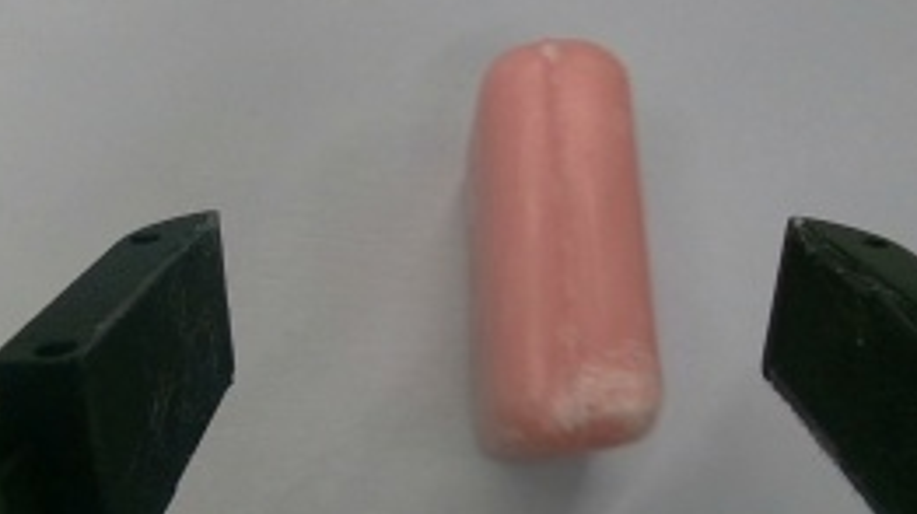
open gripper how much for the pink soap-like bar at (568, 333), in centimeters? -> Approx. 3.2 centimeters.
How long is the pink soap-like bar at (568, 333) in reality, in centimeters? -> Approx. 7.7 centimeters.
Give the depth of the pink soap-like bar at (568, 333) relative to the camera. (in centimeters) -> Approx. 12.8 centimeters.
